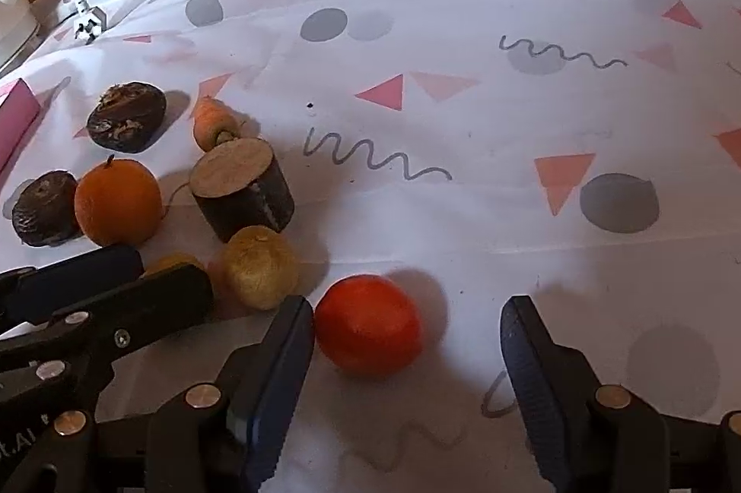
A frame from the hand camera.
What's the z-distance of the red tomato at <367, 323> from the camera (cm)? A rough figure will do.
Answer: around 12 centimeters
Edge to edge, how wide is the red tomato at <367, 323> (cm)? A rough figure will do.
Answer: around 3 centimeters
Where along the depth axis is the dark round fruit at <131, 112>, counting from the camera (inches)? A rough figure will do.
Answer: around 8 inches
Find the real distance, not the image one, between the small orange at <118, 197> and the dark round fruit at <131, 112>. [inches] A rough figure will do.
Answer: around 3 inches
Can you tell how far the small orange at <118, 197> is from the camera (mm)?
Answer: around 157 millimeters
